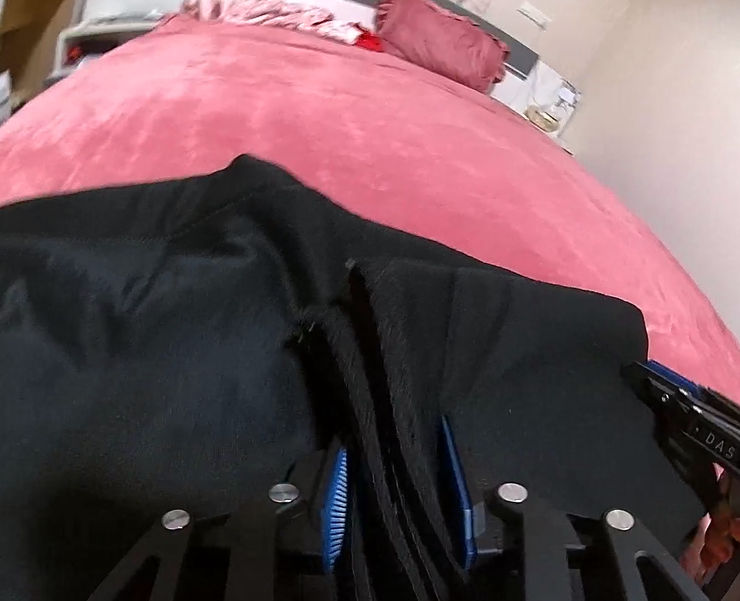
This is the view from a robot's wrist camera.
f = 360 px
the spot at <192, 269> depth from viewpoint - 135mm.
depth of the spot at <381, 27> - 1291mm.
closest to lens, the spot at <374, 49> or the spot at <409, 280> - The spot at <409, 280>.
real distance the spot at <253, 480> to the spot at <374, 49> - 1554mm.
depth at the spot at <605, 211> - 637mm.
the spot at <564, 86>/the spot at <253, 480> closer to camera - The spot at <253, 480>.
